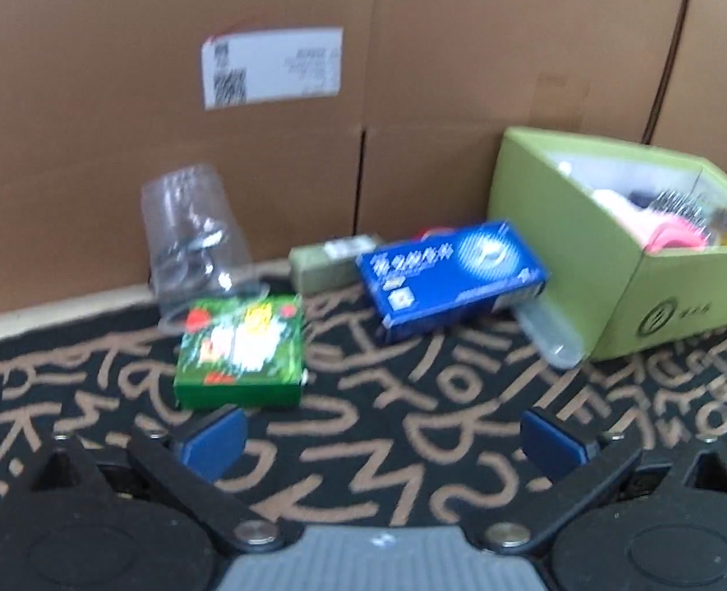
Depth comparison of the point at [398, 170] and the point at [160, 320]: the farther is the point at [398, 170].
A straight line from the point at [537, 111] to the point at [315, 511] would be 320 millimetres long.
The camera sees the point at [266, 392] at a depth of 195 millimetres.
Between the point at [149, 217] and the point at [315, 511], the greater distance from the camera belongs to the point at [149, 217].
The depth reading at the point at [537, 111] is 305 millimetres.
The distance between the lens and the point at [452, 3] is 224 millimetres.
